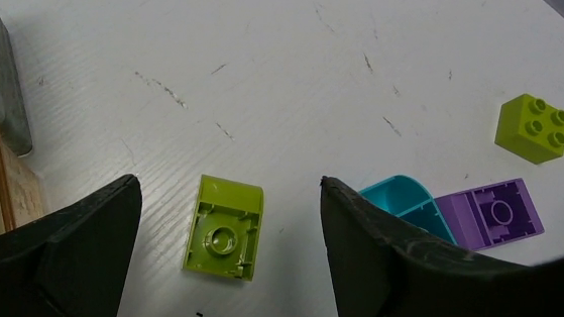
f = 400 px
If the arm slides the lime green curved plastic brick at x=227, y=217 to the right in the image, does that move it toward or away from the purple brick at x=491, y=215?
(A) away from
(B) toward
=> B
Suppose the frame were flipped horizontally; would the lime green curved plastic brick at x=227, y=217 then be rightward of the purple brick at x=491, y=215?
(A) no
(B) yes
=> B
